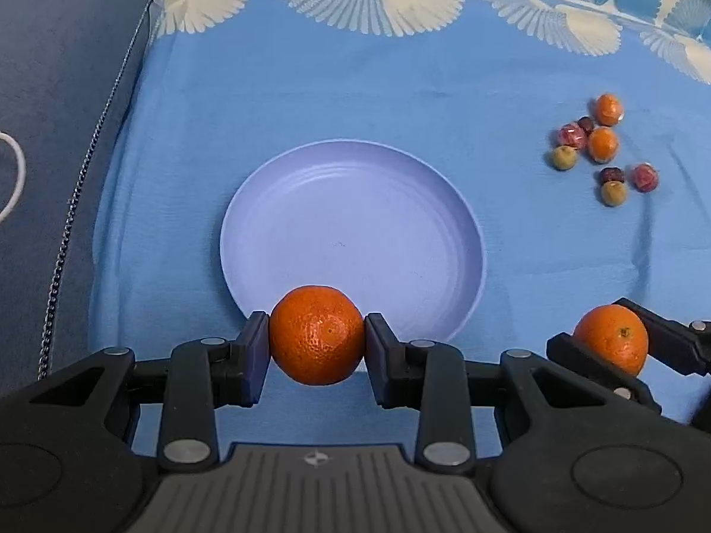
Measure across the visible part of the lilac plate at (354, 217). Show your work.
Real size: about 20.2 cm
Edges: (225, 215), (484, 256)
Size in pixels = sqrt((484 - 225)^2 + (256 - 215)^2) = 262 px
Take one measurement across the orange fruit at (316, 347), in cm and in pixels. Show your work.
Real size: about 3.1 cm
Edges: (316, 286), (316, 384)
Size in pixels = 384 - 286 = 98 px
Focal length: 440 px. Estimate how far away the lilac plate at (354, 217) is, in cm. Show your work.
Depth = focal length * real size / size in pixels = 440 * 20.2 / 262 = 33.9 cm
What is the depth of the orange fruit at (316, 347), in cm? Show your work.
Depth = focal length * real size / size in pixels = 440 * 3.1 / 98 = 13.9 cm
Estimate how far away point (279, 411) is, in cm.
27.4
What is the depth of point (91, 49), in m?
0.344
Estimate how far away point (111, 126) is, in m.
0.386
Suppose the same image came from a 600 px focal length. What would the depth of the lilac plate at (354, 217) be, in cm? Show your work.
Depth = focal length * real size / size in pixels = 600 * 20.2 / 262 = 46.3 cm
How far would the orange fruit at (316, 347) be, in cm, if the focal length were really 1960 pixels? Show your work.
Depth = focal length * real size / size in pixels = 1960 * 3.1 / 98 = 62.0 cm
